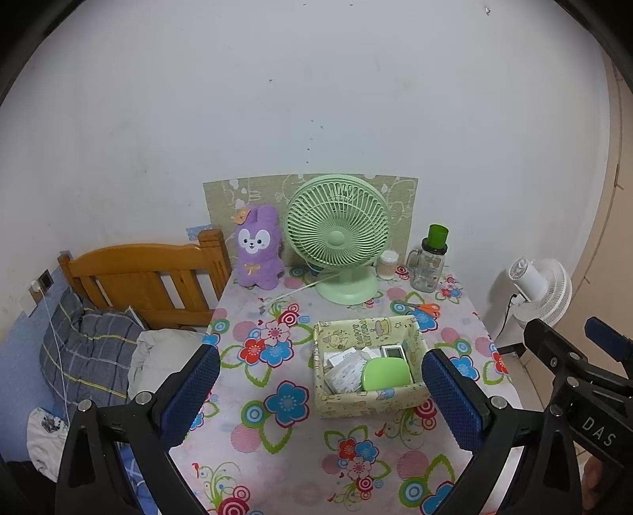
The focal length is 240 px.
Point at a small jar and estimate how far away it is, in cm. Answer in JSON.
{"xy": [387, 264], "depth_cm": 66.3}
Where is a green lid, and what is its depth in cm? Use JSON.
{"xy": [437, 236], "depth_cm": 54.7}
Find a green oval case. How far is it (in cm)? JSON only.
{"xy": [386, 372], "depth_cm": 38.2}
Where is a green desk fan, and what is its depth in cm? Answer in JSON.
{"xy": [338, 238], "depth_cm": 45.4}
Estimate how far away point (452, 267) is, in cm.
77.2
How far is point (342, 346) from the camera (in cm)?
47.2
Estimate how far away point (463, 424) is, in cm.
6.3
